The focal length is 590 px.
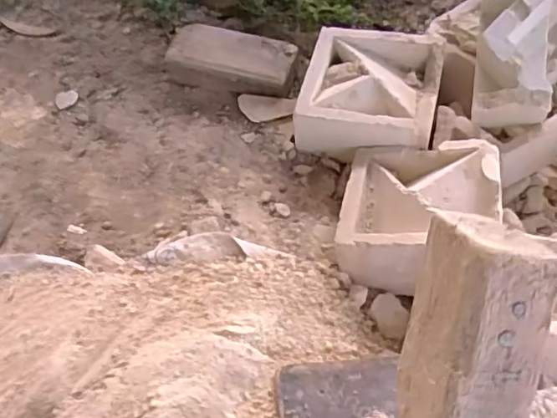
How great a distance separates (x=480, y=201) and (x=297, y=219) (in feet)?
0.82

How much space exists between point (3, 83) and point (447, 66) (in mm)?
742

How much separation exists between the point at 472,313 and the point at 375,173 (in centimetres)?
52.5

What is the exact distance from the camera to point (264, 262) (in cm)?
76.6

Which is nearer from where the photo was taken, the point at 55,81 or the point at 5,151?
the point at 5,151

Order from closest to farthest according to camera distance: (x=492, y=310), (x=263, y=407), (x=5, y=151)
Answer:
(x=492, y=310)
(x=263, y=407)
(x=5, y=151)

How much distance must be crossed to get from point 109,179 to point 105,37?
1.111 ft

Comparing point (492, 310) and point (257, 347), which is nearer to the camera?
point (492, 310)

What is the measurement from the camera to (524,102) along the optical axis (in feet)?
2.59

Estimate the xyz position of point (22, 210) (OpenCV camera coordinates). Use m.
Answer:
(-0.366, 0.002, 0.839)

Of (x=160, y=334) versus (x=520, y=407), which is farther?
(x=160, y=334)

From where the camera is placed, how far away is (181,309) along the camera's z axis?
0.70m

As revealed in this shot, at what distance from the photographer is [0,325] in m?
0.70

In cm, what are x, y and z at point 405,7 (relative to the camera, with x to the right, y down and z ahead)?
(25.6, -40.7, 118.2)

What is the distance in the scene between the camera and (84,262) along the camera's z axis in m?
0.79

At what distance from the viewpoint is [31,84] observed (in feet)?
3.29

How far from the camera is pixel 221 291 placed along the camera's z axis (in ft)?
2.34

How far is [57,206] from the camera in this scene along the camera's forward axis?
2.789ft

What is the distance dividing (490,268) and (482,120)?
58.9 cm

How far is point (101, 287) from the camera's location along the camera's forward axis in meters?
0.73

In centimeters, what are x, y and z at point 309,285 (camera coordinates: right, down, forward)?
(3.9, 9.7, 74.6)

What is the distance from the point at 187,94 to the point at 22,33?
0.35 meters

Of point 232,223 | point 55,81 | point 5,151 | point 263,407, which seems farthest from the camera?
point 55,81
